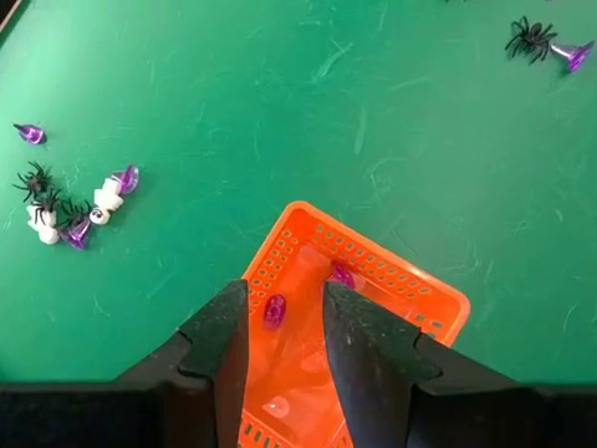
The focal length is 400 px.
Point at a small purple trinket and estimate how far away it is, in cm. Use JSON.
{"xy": [275, 310], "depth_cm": 27.8}
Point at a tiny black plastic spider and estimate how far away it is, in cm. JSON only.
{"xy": [532, 37], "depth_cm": 27.7}
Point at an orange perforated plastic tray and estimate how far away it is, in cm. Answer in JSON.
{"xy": [291, 417], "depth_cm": 27.1}
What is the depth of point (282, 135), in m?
0.300
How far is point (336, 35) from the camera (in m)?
0.302
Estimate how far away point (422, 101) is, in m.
0.285
